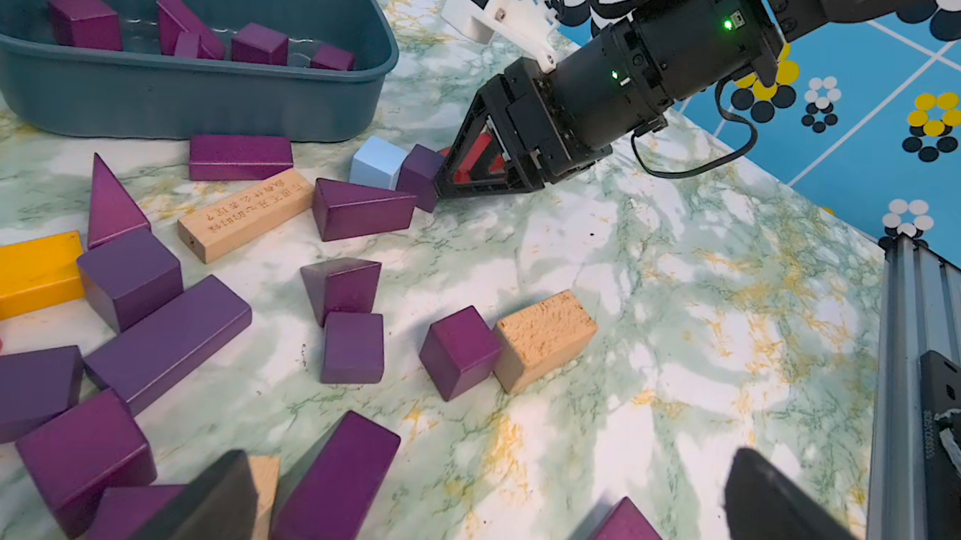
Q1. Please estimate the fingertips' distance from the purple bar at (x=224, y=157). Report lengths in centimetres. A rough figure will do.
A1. About 28 centimeters.

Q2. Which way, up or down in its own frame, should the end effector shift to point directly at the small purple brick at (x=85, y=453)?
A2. Down.

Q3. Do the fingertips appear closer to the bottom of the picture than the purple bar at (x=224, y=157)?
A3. Yes.

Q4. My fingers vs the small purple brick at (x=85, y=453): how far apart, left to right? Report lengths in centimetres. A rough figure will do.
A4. Left by 14 centimeters.

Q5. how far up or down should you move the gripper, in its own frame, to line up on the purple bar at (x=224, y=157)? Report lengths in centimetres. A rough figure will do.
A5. Down by 3 centimeters.

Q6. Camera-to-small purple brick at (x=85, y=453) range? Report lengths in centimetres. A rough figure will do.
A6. About 17 centimeters.

